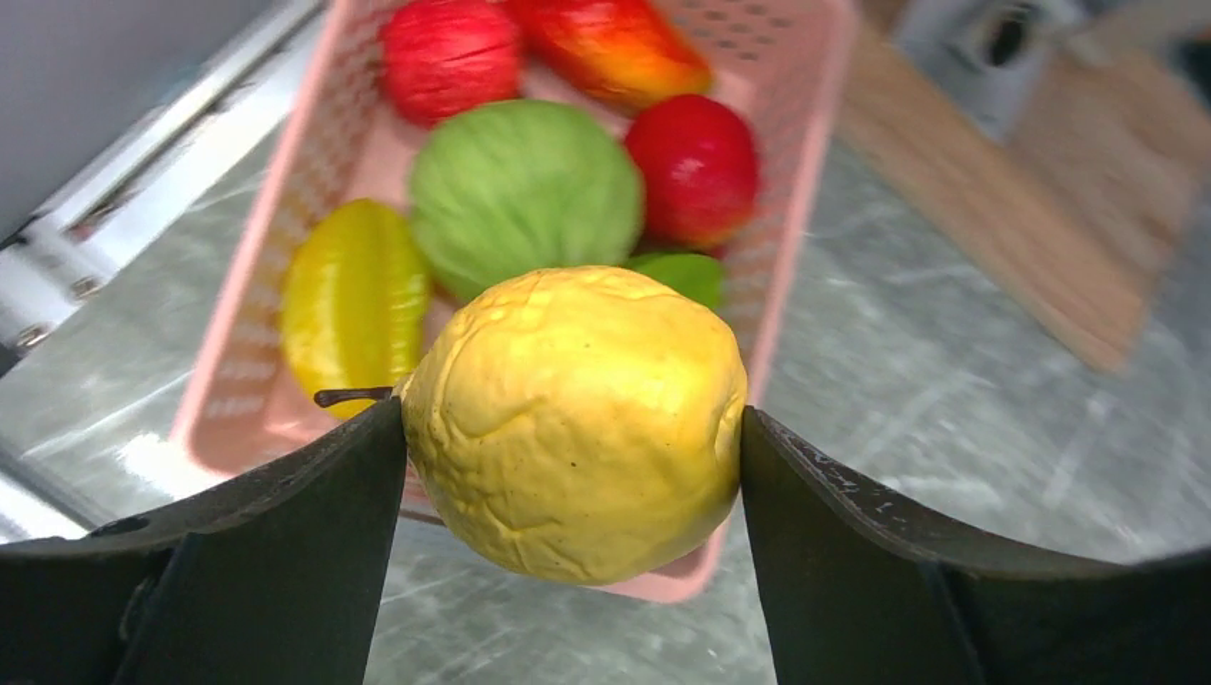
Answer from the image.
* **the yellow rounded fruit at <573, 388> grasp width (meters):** 0.073
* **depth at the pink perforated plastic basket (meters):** 0.321
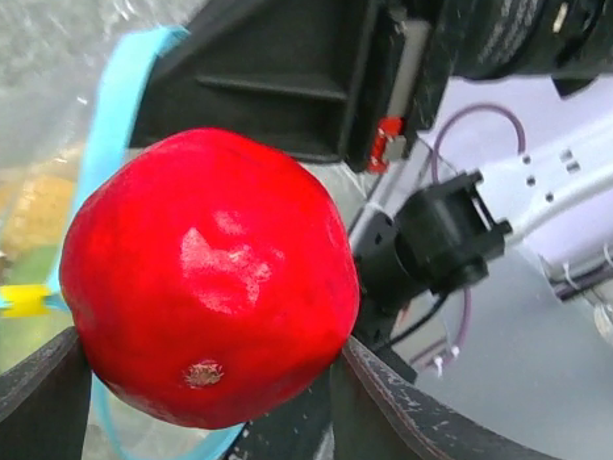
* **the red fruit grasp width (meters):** 0.065
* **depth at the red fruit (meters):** 0.111
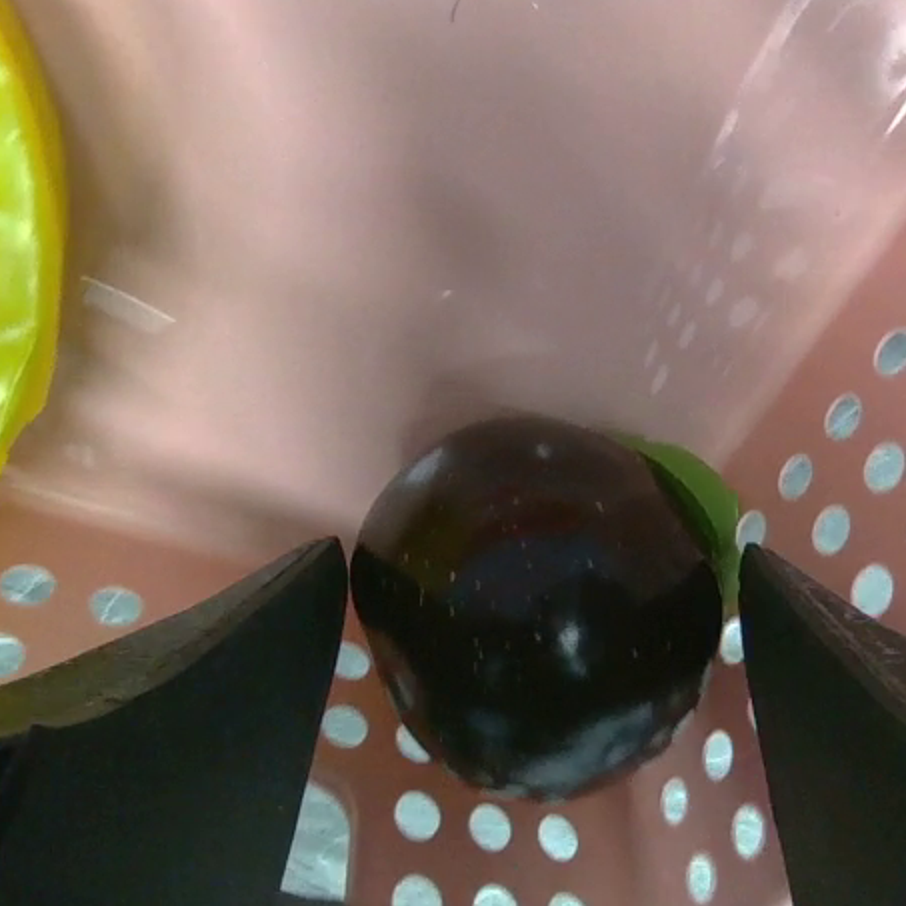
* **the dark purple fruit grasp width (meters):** 0.052
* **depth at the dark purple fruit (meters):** 0.123
